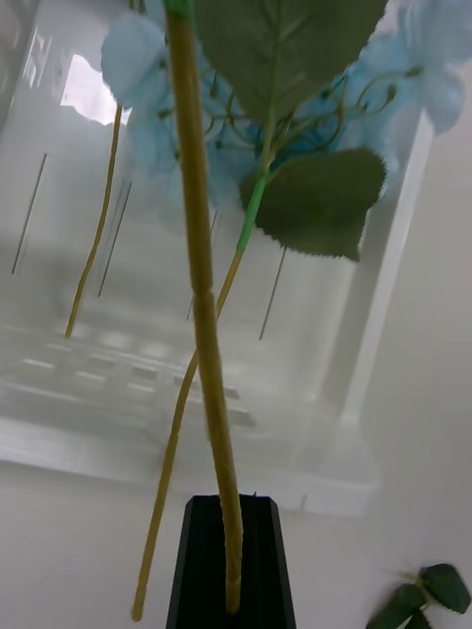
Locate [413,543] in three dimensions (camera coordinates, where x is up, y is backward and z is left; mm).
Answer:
(-186, -310, -146)

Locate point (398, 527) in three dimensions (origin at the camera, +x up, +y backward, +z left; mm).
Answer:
(-171, -307, -132)

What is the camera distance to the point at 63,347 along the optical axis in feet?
0.77

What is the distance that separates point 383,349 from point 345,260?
3.01 inches

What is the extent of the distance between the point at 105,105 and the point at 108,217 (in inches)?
2.84

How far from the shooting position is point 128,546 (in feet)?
0.87

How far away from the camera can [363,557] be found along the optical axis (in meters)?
0.30

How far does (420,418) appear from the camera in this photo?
307mm

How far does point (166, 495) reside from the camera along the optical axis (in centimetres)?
26.5

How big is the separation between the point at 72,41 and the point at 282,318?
22.5 cm

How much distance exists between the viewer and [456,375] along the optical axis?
0.31 meters

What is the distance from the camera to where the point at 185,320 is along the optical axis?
10.28 inches

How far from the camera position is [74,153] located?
24.3cm

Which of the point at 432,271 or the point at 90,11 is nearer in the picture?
the point at 90,11

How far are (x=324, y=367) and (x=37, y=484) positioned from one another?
0.21 metres

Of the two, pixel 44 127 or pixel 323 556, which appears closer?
pixel 44 127
